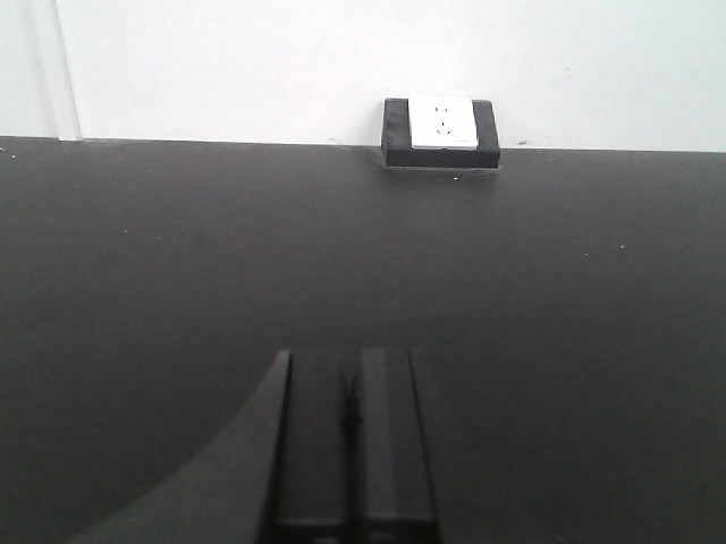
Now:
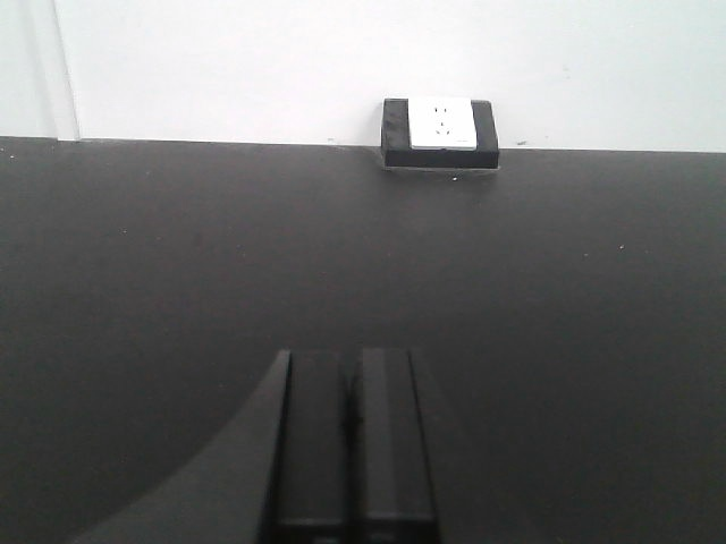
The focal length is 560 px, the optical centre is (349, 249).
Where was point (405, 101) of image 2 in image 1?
[406, 101]
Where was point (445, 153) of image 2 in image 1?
[445, 153]
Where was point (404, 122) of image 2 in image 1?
[405, 122]
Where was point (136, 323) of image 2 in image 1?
[138, 323]
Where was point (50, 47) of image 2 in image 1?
[51, 47]
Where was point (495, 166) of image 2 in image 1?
[495, 165]
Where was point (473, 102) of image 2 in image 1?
[474, 102]
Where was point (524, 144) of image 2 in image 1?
[525, 144]
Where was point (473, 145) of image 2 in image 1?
[474, 145]
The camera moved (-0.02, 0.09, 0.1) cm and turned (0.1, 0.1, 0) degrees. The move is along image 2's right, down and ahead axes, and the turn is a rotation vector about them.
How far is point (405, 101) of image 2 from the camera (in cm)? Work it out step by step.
Same point in image 1: (406, 101)
Lens distortion: small
Corrected for the turn = (406, 101) rotated by (-0.1, -0.1, 0) degrees = (405, 102)
Shift in y = 102 - 101 = 1 px, too small to triangulate
Estimated depth ~ 75.6 cm
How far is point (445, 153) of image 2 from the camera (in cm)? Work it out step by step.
Same point in image 1: (445, 153)
Lens distortion: small
Corrected for the turn = (445, 153) rotated by (-0.1, -0.1, 0) degrees = (444, 154)
Shift in x = 444 - 445 = -1 px, too small to triangulate
Estimated depth ~ 71.3 cm
